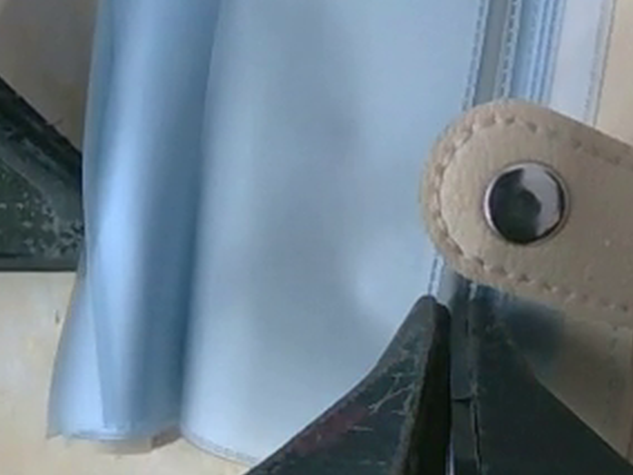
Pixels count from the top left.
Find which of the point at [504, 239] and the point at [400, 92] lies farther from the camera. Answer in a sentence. The point at [400, 92] is the more distant one.
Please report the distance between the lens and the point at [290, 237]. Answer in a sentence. The depth is 16.8 cm.
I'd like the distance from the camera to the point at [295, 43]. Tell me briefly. 16.8 cm, roughly.
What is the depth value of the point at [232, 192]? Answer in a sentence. The depth is 17.5 cm.
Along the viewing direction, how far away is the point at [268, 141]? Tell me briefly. 17.1 cm, roughly.
